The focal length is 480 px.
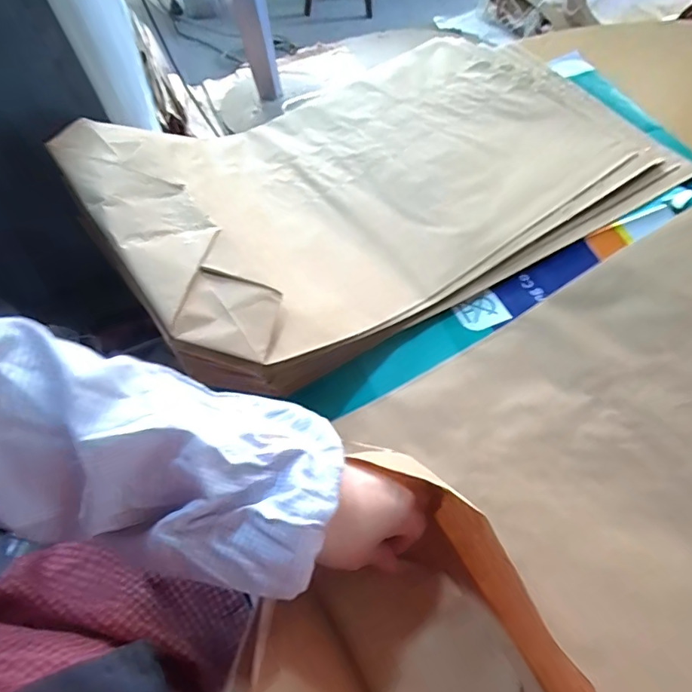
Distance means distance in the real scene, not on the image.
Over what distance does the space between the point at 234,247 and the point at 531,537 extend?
34.2 centimetres

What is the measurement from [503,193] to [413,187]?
0.104 meters

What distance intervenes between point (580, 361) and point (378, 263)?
0.716ft

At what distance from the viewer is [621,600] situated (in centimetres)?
32.9

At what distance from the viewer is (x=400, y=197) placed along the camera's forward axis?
559 millimetres

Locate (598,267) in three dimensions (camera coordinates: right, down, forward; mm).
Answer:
(230, -71, 444)

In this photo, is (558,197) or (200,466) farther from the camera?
(558,197)

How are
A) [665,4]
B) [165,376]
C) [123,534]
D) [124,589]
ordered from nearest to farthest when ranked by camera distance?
[123,534] < [165,376] < [124,589] < [665,4]

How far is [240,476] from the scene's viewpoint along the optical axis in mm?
258

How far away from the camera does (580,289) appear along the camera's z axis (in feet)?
1.437

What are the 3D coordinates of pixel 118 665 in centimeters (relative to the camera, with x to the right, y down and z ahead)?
(-15.7, 22.1, 32.9)

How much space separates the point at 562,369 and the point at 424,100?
43.5cm

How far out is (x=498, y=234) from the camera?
0.532 metres

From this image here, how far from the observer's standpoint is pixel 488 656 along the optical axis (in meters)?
0.309

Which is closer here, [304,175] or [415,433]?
[415,433]

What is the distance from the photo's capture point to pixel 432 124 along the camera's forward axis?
63.8 cm

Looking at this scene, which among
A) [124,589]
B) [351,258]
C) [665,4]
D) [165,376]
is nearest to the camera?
[165,376]

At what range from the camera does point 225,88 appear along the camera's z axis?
1.591m

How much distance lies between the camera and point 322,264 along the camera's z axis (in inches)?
19.98

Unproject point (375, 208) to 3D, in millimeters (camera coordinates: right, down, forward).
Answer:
(33, -158, 554)

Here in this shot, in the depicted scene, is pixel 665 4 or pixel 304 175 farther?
pixel 665 4

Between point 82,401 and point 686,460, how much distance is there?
41.4cm

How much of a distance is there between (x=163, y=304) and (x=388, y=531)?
0.234m
